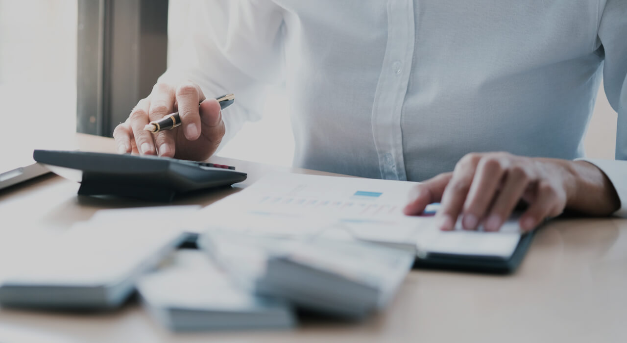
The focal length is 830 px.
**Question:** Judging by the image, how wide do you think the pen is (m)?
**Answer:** Approx. 0.013 m.

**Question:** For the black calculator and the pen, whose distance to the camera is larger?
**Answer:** The pen.

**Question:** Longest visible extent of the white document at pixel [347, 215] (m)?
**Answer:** Approx. 0.245 m.

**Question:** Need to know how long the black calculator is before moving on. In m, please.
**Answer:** Approx. 0.181 m.

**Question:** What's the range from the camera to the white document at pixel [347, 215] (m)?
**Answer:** Approx. 0.645 m.

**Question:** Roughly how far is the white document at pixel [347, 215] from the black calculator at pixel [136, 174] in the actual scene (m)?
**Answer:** Approx. 0.188 m.

